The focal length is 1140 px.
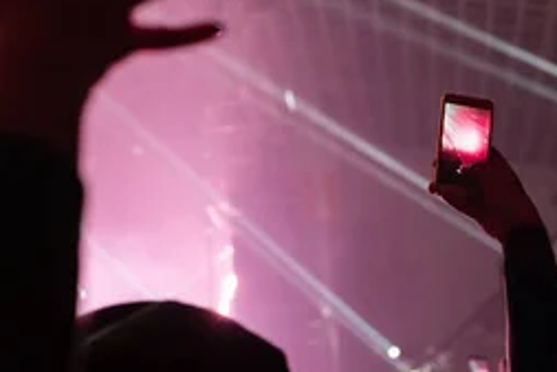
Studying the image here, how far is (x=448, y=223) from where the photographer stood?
1492 centimetres

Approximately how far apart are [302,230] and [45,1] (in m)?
13.8

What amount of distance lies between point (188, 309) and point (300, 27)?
9535 mm

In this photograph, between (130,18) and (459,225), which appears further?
(459,225)

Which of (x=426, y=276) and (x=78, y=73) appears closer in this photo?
(x=78, y=73)

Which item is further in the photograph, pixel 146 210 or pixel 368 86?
pixel 146 210

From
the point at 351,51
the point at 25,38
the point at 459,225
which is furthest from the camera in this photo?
the point at 459,225

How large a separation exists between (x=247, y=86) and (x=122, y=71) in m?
1.56

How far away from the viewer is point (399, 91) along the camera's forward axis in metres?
12.1

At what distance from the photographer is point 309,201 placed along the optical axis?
14.5 metres

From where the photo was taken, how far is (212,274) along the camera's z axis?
14393 millimetres

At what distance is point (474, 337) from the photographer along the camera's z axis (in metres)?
14.1

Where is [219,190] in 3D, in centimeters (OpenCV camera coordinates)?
(-75, 6, 1445)

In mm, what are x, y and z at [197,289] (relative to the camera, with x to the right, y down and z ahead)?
(-1040, 1323, 14562)

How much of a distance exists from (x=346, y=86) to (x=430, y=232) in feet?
11.6

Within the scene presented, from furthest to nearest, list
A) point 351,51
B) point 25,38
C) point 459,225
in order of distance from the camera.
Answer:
point 459,225
point 351,51
point 25,38

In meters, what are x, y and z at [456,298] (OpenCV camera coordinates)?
(2.20, 1.40, 14.64)

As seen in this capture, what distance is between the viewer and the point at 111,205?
14817mm

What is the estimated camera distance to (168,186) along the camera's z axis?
585 inches

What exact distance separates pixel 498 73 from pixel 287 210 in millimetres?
3949

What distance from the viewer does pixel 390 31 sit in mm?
10412

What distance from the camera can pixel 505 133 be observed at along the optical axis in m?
13.0

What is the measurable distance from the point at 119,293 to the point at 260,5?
5.94m
